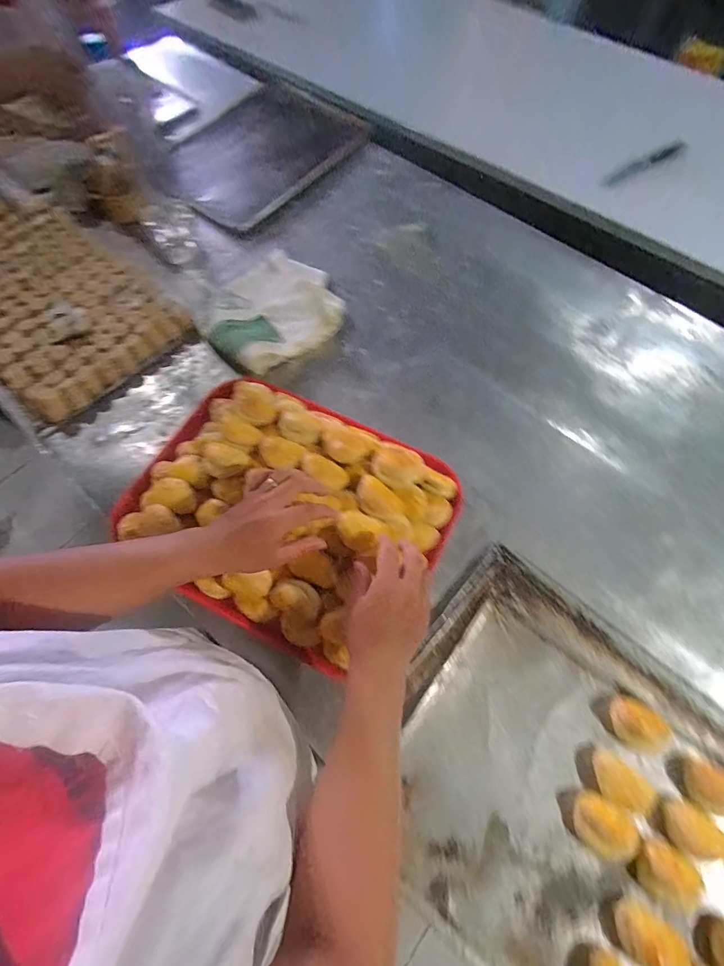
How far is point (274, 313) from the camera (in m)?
0.760
